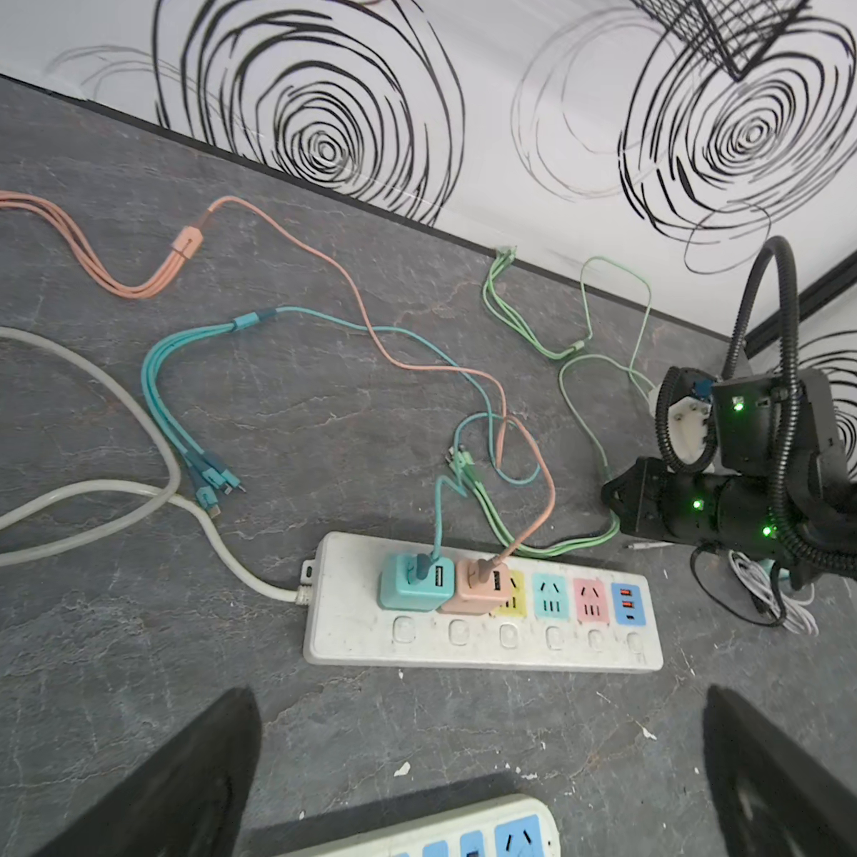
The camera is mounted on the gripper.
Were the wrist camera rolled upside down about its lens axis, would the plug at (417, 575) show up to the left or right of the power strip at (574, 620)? right
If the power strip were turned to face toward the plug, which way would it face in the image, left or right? left
